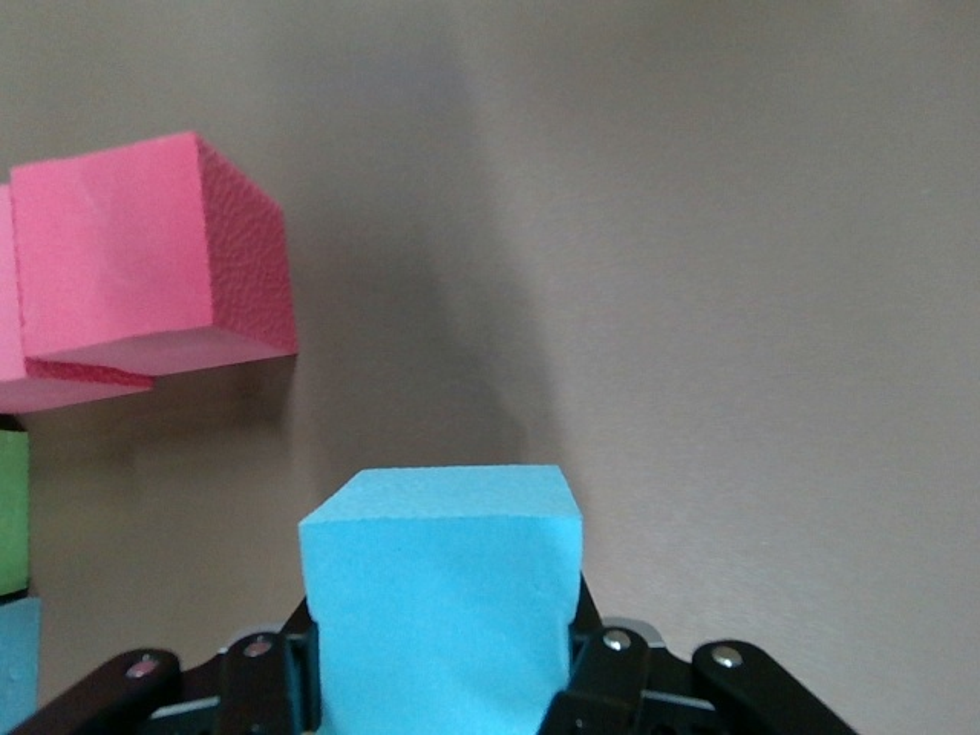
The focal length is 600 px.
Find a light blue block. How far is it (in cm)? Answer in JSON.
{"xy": [440, 570], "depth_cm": 11.8}
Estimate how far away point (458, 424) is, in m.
0.218
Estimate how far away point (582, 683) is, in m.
0.095
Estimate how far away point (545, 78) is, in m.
0.231
